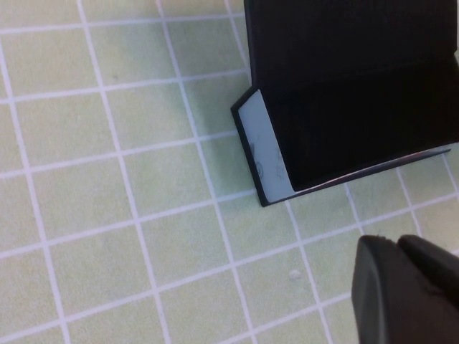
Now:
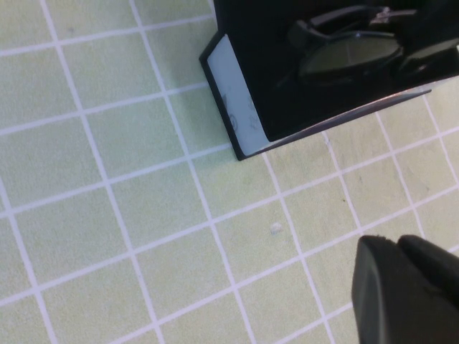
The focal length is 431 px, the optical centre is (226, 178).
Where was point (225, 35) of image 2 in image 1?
[258, 90]
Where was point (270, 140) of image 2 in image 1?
[294, 189]
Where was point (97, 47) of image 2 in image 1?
[138, 94]
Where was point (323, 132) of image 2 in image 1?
[345, 184]
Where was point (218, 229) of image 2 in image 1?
[239, 272]
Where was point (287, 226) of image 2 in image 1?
[307, 274]
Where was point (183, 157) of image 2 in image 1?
[210, 200]
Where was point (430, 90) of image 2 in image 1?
[449, 150]
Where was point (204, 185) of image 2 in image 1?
[228, 229]
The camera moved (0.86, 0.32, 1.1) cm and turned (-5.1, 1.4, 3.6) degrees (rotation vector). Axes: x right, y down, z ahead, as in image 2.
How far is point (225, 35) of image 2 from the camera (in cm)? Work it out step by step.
In image 1: (258, 90)
Lens distortion: small
Without the rotation = (258, 90) rotated by (5.1, -1.4, -3.6) degrees = (241, 48)
Parallax in x = 241 − 225 = 16 px
Pixels from centre = 241 − 226 = 15 px
Depth = (focal length × move right − pixels from centre × move ahead) ÷ parallax = (431 × 0.86 − 15 × 1.1) ÷ 16 = (370.66 − 16.5) ÷ 16 = 354.16 ÷ 16 = 22.1 cm
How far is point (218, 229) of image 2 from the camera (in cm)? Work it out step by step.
In image 1: (239, 272)
Lens distortion: small
Without the rotation = (239, 272) rotated by (5.1, -1.4, -3.6) degrees = (233, 232)
Parallax in x = 233 − 218 = 15 px
Pixels from centre = 233 − 226 = 7 px
Depth = (focal length × move right − pixels from centre × move ahead) ÷ parallax = (431 × 0.86 − 7 × 1.1) ÷ 15 = (370.66 − 7.7) ÷ 15 = 362.96 ÷ 15 = 24.2 cm
